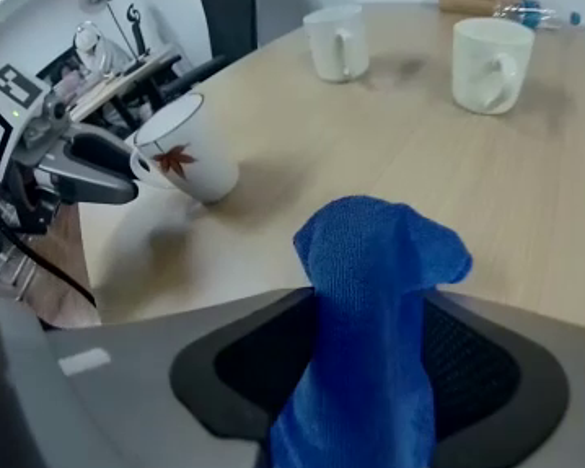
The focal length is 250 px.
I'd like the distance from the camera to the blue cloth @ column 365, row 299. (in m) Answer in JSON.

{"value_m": 0.105}

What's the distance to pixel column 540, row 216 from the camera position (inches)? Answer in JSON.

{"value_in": 5.1}

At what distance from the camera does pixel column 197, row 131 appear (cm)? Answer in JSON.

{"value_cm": 21.4}

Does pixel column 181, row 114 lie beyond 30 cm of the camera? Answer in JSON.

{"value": false}

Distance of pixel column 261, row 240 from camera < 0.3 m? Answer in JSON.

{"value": true}

